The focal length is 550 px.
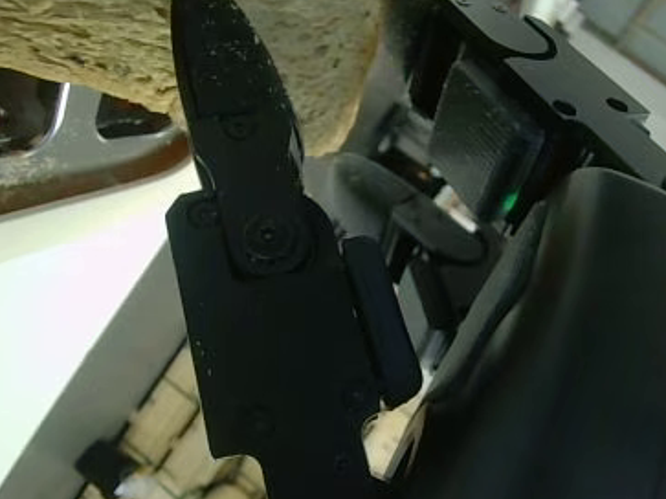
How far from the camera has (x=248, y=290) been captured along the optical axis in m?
0.077

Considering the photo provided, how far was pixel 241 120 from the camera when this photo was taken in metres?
0.084

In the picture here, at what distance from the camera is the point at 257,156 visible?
82mm

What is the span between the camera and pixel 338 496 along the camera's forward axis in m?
0.068

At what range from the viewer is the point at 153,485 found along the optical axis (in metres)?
3.317

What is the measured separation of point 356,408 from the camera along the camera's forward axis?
71mm

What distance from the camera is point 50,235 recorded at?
0.144 metres

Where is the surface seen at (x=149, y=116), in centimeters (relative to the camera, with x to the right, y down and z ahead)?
(-4.9, -3.5, 16.1)

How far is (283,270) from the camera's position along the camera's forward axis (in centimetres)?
7.7

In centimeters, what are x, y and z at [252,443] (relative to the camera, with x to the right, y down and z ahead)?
(-1.0, 2.5, 7.1)

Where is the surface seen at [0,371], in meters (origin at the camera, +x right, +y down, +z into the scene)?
(-0.278, 0.104, 0.499)

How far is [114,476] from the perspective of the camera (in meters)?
3.234
